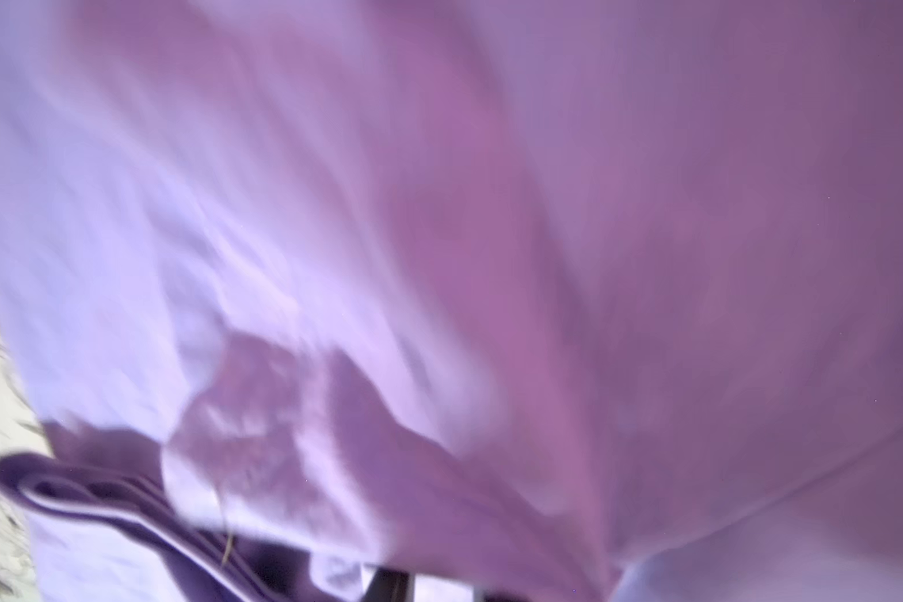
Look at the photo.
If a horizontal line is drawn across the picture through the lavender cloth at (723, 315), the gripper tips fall below it.
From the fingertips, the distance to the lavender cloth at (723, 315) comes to 7.9 centimetres.
